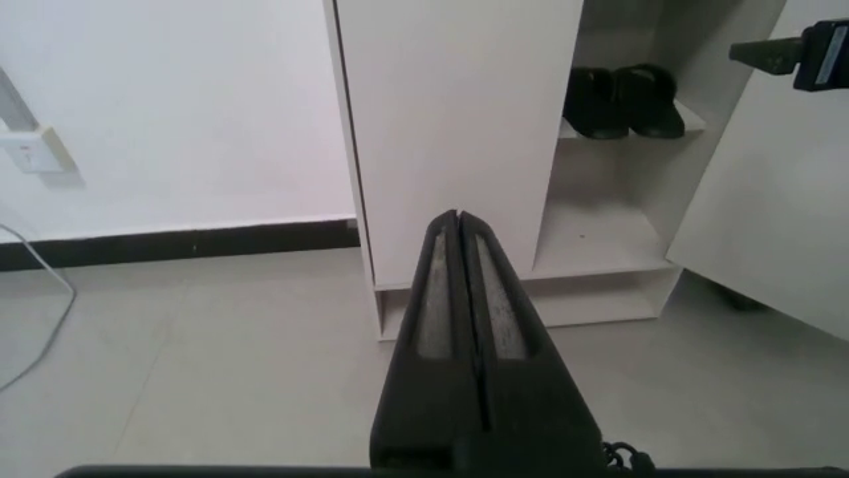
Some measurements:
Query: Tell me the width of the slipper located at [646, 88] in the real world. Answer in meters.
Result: 0.068
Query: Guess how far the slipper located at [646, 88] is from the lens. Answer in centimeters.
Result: 50.9
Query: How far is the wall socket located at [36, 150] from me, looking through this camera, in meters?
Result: 0.631
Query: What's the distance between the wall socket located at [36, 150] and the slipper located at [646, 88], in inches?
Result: 32.9
